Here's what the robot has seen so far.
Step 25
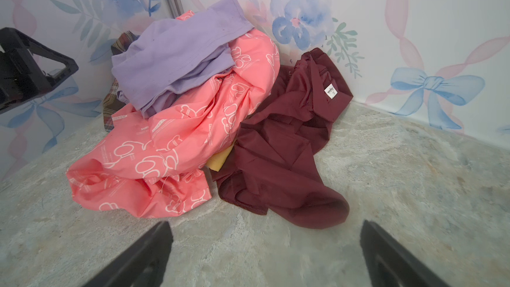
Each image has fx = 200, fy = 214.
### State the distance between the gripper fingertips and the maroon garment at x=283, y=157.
25.3 cm

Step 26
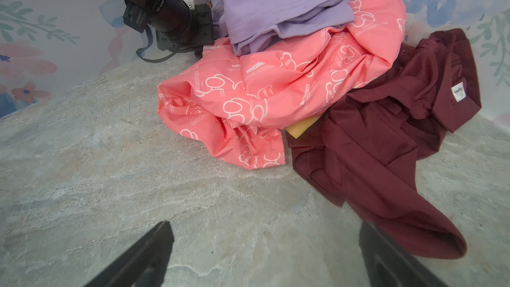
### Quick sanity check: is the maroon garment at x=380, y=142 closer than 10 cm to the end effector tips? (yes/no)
no

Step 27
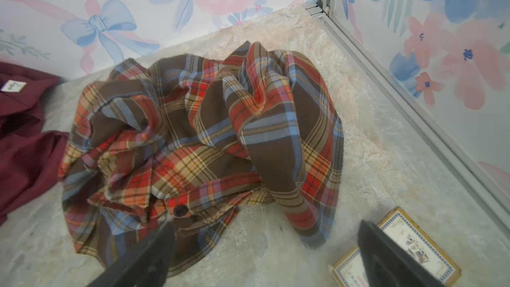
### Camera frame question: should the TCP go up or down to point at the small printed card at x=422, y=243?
down

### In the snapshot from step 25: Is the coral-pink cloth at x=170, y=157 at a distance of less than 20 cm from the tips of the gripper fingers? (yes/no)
no

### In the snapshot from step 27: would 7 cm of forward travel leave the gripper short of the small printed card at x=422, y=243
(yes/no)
no

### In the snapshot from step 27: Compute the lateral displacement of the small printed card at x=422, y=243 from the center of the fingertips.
right by 14.0 cm

